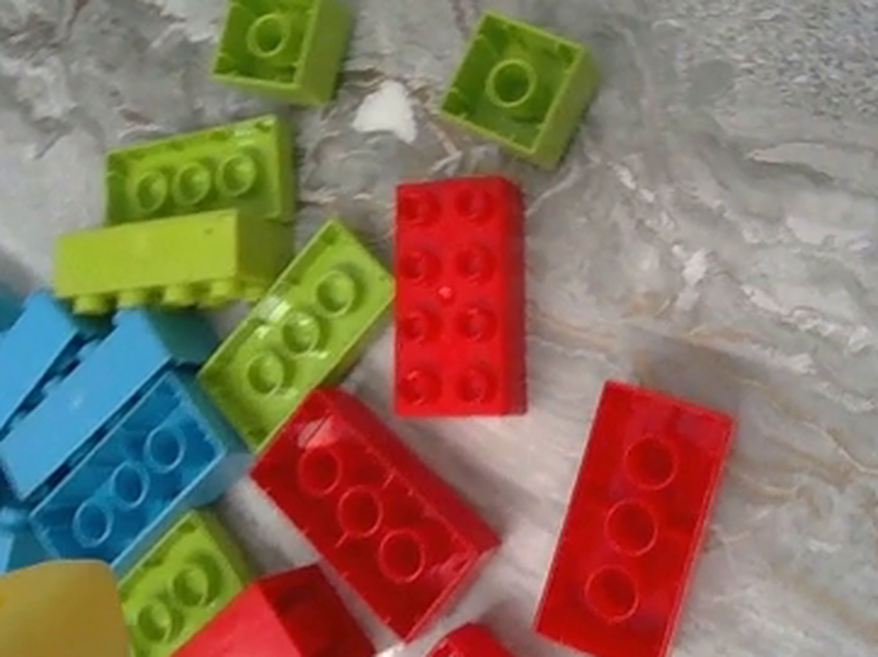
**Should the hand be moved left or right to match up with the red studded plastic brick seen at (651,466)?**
Right

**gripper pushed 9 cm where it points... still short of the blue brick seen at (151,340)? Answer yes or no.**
Yes

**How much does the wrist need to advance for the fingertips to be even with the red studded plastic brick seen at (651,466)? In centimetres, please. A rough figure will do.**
About 11 cm

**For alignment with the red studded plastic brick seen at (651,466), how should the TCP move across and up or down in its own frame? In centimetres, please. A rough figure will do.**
Right: 3 cm, down: 7 cm

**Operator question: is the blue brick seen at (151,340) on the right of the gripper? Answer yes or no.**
No

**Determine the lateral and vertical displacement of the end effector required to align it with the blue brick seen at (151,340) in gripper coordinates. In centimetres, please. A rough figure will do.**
Left: 10 cm, down: 7 cm

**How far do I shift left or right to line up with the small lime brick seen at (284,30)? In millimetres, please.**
Left: 69 mm

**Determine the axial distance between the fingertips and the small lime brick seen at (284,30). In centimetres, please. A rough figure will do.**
About 22 cm

